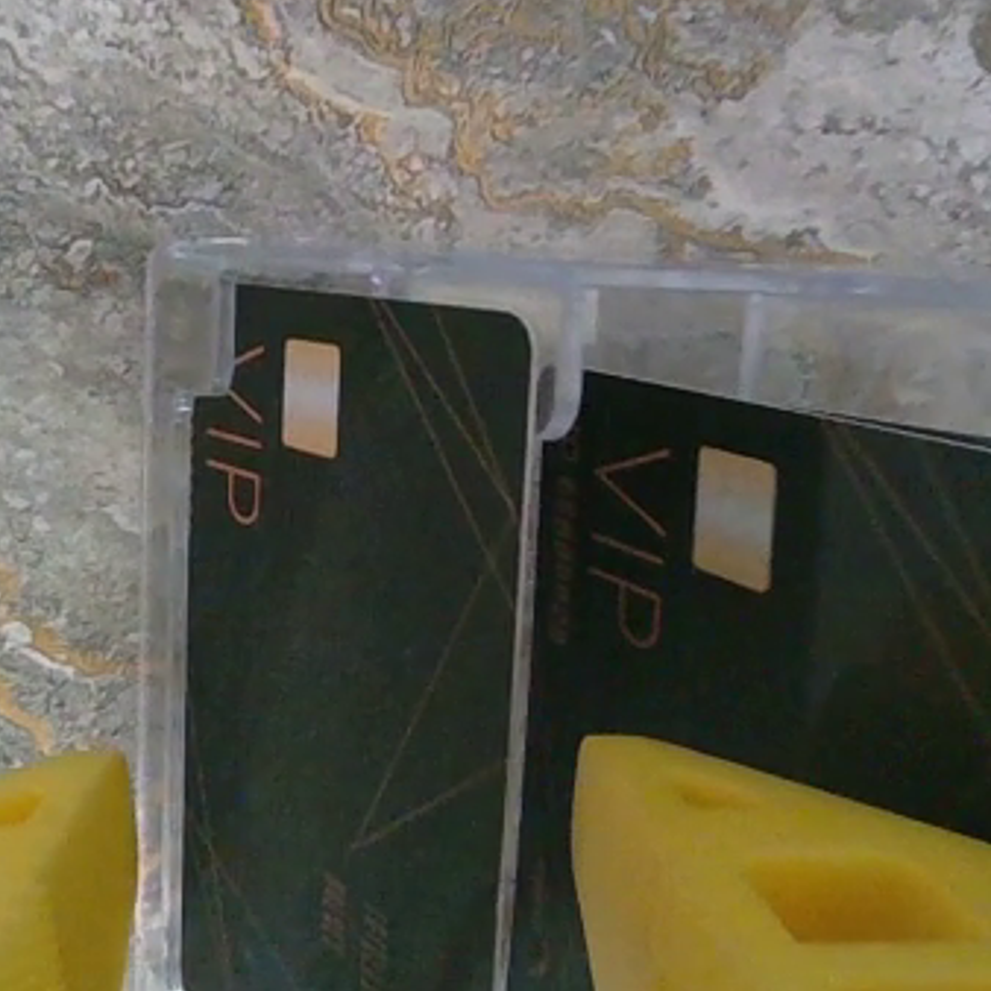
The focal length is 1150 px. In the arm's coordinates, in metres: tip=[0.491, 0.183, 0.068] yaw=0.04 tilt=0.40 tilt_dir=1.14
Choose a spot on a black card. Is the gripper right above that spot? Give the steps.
Black card: pixel (362, 452)
Where the gripper would land: (325, 727)
Error right in the image ≈ 0.003 m
Error up in the image ≈ 0.027 m
Image right, in the arm's axes = (cos(yaw), sin(yaw)) = (cos(0.04), sin(0.04)) = (0.999, 0.040)
Image up, in the arm's axes = (-sin(yaw), cos(yaw)) = (-0.040, 0.999)
Move = error right × image right + error up × image up = 0.003 × (0.999, 0.040) + 0.027 × (-0.040, 0.999) = (0.002, 0.027) m
Target = tip + move = (0.491, 0.183) + (0.002, 0.027) = (0.493, 0.210) m
Length of the move = √(0.002² + 0.027²) = 0.027 m
Lined up (within 0.02 m)? 0.027 ≥ 0.02, so no
